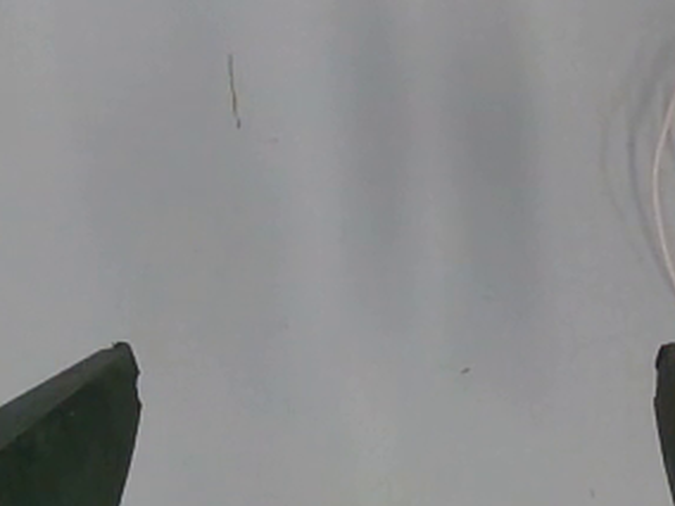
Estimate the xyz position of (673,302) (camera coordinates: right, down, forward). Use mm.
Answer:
(103, 15, 277)

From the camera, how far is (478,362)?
0.30 meters

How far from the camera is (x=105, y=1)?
0.34m

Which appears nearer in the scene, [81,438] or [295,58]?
[81,438]

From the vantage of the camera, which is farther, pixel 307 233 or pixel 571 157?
pixel 307 233

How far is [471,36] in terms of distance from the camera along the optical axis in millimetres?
292

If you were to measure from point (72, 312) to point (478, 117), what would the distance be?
0.571 feet

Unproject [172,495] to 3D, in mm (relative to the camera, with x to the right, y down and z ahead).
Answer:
(-62, 91, 355)

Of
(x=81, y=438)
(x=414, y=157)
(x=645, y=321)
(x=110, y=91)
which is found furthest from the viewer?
(x=110, y=91)

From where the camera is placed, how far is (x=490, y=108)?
292 millimetres

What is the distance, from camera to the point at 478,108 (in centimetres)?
29.3

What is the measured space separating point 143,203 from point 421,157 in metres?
0.11

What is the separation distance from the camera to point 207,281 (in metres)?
0.34

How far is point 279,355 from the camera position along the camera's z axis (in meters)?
0.33

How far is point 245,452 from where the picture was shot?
34.0 cm

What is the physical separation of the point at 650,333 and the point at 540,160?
0.06m

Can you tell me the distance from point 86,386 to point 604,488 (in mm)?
210

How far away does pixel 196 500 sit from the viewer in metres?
0.35

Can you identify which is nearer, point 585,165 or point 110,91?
point 585,165

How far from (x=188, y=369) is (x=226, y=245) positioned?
1.94 inches

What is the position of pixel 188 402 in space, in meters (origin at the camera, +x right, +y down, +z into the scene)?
(-0.054, 0.055, 0.347)

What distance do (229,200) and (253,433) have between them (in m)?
0.08

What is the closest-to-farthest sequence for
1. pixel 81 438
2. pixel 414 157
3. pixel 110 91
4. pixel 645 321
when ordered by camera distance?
pixel 81 438 → pixel 645 321 → pixel 414 157 → pixel 110 91
